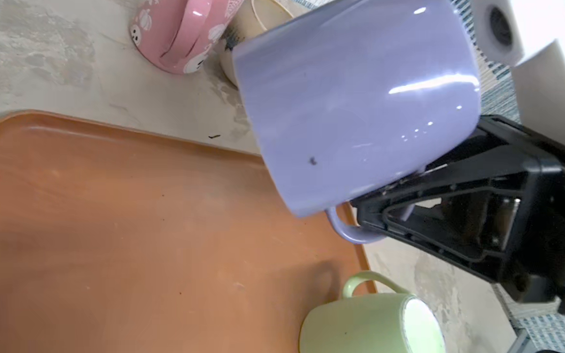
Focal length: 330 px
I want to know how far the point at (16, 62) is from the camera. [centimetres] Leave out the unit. 26
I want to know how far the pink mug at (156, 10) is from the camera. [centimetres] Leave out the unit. 30
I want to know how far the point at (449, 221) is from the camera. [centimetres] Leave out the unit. 20
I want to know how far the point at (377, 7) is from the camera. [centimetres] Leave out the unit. 13
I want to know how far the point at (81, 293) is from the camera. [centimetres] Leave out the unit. 22
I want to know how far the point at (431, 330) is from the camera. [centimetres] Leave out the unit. 27
